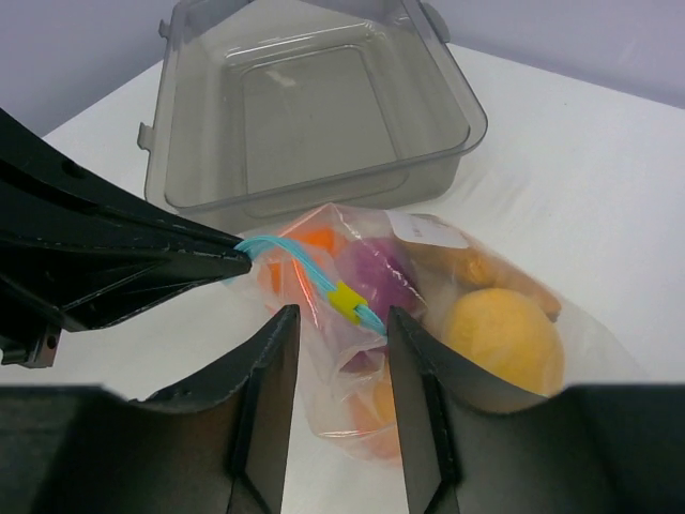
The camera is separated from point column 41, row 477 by 1.2 in.
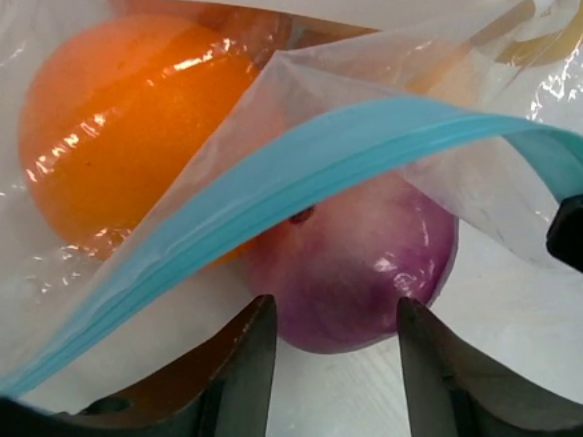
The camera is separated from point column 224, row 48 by 6.2 in.
